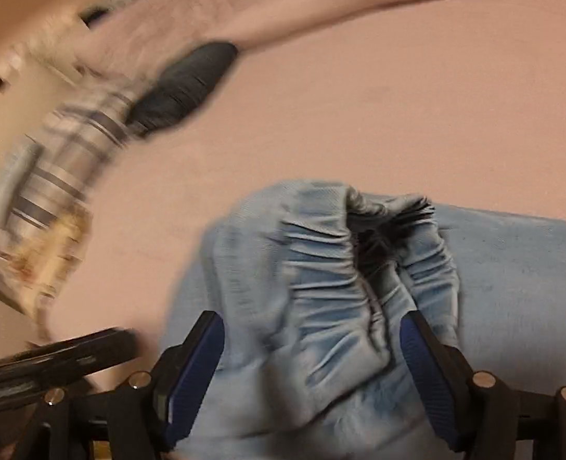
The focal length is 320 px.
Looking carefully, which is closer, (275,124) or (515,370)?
(515,370)

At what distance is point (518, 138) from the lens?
203 millimetres

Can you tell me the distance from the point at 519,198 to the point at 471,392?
17.5cm

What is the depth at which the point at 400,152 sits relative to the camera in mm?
265

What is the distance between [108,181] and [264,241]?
70.6 centimetres

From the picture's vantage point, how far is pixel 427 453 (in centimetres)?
11.0

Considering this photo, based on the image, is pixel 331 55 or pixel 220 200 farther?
pixel 331 55

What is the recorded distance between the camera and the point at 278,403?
13.9 centimetres

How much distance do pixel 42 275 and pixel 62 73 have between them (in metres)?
1.325

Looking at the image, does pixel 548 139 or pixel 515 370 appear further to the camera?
pixel 548 139

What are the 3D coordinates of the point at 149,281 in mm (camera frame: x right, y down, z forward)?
(-160, 59, 357)

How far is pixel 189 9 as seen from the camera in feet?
3.403

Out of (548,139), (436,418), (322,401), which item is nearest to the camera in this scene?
(436,418)

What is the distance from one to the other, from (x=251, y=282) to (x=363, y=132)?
22.4 cm

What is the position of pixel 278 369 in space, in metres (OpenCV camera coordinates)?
(-0.003, 0.065, 0.142)

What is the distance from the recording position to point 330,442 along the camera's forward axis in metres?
0.131

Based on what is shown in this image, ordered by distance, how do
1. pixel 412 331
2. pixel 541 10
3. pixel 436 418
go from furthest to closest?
pixel 541 10, pixel 412 331, pixel 436 418

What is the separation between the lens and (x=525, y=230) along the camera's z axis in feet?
0.488

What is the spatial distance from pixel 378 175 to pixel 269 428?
211 mm

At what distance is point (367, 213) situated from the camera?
0.455 ft

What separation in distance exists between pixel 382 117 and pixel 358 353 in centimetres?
25.6

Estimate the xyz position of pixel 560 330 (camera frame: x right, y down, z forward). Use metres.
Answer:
(0.138, 0.051, 0.111)

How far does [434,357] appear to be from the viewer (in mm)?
80
